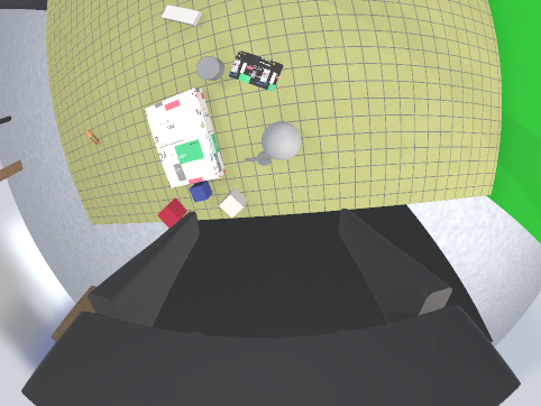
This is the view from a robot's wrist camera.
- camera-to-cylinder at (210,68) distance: 31.8 cm.
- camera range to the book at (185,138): 38.3 cm.
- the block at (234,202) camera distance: 42.5 cm.
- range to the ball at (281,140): 33.1 cm.
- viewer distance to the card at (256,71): 34.1 cm.
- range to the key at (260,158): 41.3 cm.
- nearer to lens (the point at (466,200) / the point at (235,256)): The point at (235,256).
